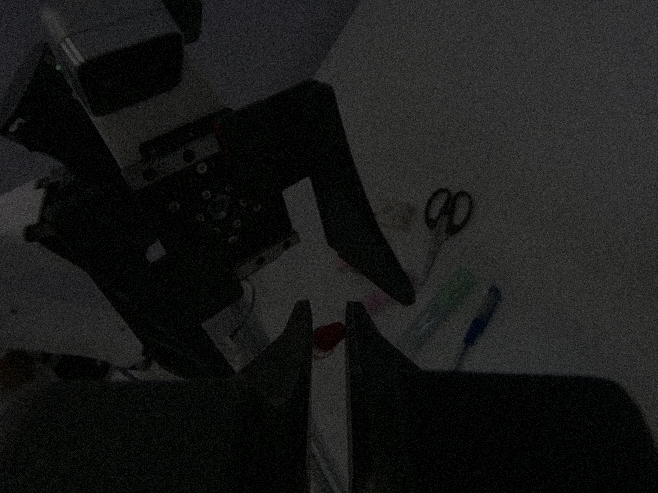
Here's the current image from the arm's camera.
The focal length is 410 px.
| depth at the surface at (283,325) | 61.2 cm |
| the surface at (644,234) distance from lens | 33.0 cm |
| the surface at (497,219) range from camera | 42.1 cm |
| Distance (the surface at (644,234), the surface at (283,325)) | 45.4 cm |
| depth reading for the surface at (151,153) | 18.6 cm |
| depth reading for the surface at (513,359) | 37.4 cm |
